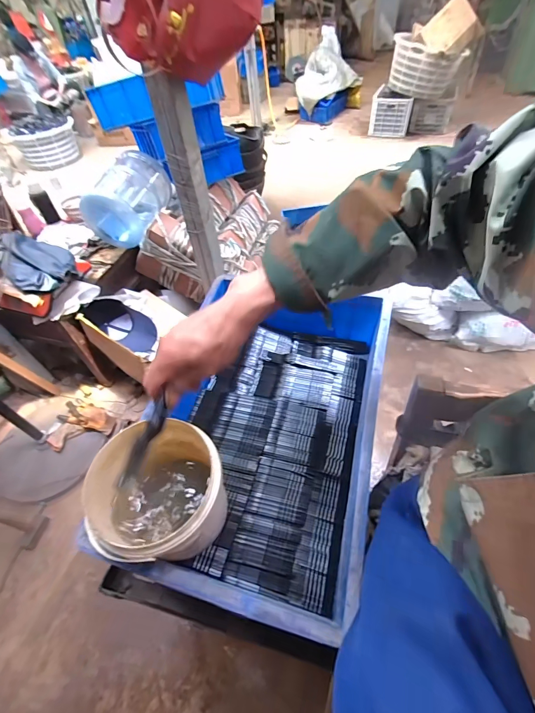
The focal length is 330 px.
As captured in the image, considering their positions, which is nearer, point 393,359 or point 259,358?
point 259,358

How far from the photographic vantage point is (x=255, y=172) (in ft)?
7.55

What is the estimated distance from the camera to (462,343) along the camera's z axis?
1519 mm

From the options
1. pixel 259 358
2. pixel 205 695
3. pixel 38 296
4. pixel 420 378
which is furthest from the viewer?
pixel 38 296

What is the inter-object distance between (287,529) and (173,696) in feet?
2.63

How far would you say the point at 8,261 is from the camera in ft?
3.98

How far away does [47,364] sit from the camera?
1.63 m

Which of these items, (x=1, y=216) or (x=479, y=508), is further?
(x=1, y=216)

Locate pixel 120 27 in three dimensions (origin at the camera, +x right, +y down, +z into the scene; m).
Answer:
(-0.322, -0.719, 0.718)

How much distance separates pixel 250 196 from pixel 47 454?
164.6 centimetres

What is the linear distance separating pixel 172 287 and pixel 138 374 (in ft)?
1.61

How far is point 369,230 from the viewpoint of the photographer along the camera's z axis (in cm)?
29.3

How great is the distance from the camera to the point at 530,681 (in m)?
0.21

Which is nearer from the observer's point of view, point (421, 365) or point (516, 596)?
point (516, 596)

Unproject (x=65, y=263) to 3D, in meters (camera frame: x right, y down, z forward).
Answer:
(-0.748, -0.345, 1.214)

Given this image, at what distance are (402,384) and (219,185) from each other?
4.569ft

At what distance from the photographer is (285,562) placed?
47.2 centimetres

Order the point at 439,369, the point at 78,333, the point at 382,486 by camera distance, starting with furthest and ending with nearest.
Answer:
the point at 439,369 → the point at 78,333 → the point at 382,486

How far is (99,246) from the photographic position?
155.0 centimetres

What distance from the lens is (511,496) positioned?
228 mm

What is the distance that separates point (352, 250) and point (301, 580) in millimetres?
445

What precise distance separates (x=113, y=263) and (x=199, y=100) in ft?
2.53

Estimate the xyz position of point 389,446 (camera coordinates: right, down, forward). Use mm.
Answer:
(473, 348, 1274)
